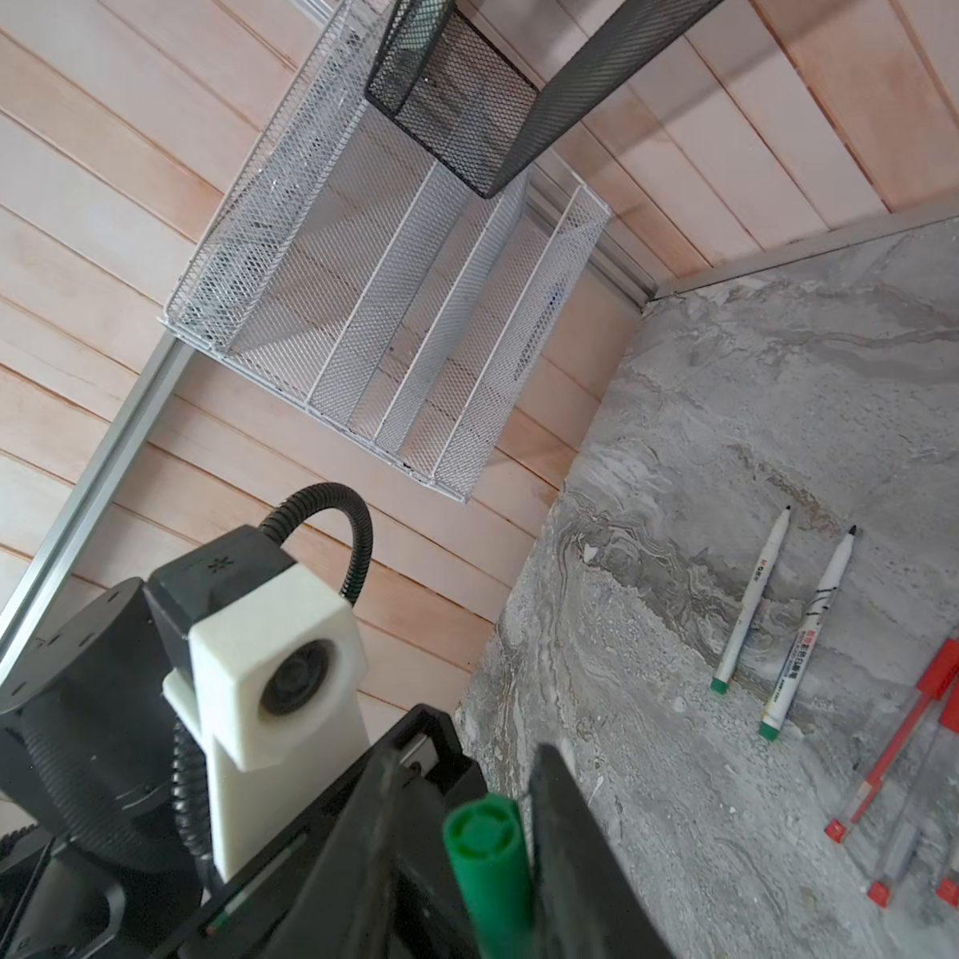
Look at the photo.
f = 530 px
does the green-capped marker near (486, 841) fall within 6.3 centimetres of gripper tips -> Yes
